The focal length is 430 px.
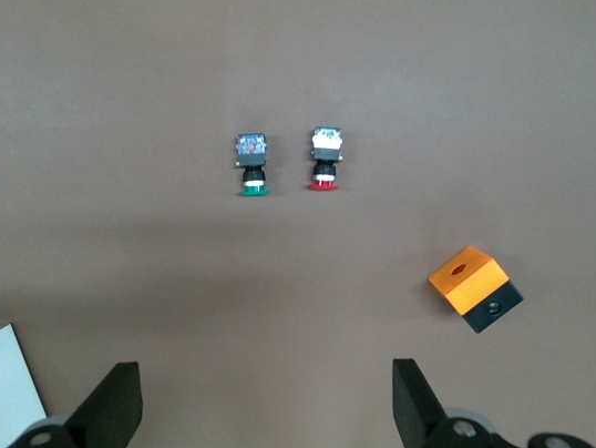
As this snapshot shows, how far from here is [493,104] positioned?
547mm

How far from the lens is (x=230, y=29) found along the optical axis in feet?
1.759

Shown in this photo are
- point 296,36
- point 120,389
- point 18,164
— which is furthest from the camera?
point 18,164

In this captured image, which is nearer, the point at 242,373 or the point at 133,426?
the point at 133,426

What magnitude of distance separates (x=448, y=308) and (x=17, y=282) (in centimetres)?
60.6

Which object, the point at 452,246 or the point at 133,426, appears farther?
the point at 452,246

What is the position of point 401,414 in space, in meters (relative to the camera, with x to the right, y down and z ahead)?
(0.032, 0.060, 0.136)

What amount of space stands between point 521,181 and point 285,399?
445 mm

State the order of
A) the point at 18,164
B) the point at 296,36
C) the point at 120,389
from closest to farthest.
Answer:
1. the point at 120,389
2. the point at 296,36
3. the point at 18,164

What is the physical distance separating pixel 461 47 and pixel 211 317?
489 mm

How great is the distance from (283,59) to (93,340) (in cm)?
47.3

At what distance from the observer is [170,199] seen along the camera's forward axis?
57.6 cm

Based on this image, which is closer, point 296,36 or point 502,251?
point 296,36

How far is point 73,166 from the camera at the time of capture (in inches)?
22.49

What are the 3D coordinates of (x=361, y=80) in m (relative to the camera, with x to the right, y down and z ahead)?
(0.082, -0.184, 0.545)

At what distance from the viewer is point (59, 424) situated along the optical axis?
0.402 ft

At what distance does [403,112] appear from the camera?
55.1 cm

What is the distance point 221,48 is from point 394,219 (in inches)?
12.51

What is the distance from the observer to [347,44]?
53.7 cm

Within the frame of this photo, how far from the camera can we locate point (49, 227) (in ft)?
1.924

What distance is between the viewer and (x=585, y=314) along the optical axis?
0.595m

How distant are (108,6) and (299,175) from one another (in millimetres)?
327

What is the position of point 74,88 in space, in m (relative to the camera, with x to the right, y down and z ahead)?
(-0.293, -0.178, 0.552)
